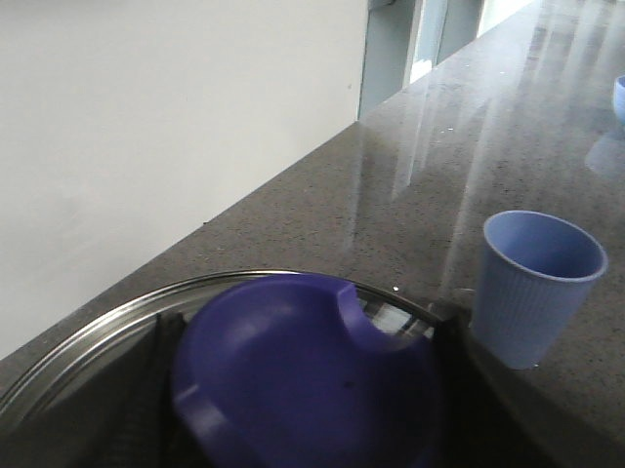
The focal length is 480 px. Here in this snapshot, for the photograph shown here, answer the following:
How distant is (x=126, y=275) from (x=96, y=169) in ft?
0.364

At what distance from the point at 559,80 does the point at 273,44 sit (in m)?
0.748

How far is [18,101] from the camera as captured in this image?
0.298m

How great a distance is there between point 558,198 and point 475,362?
588mm

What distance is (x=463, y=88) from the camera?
3.029 ft

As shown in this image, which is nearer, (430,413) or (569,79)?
(430,413)

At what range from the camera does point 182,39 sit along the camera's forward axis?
1.304ft

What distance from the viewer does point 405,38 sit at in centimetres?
155.7

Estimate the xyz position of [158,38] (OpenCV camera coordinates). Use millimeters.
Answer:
(-120, -137, 376)

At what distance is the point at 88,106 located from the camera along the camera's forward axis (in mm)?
341

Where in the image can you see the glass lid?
(117, 331)

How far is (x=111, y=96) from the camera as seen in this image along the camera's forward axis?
13.98 inches

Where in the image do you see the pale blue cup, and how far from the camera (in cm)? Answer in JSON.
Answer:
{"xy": [536, 284], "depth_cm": 33.2}

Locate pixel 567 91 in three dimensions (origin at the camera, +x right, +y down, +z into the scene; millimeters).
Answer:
(498, -241, 951)

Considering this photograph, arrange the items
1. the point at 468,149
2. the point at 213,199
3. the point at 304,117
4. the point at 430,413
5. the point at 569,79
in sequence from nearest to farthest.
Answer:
1. the point at 430,413
2. the point at 213,199
3. the point at 304,117
4. the point at 468,149
5. the point at 569,79

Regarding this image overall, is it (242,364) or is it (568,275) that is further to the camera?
(568,275)

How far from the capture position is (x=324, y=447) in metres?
0.102

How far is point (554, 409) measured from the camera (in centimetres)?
7.9

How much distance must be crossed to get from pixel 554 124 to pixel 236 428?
843 millimetres
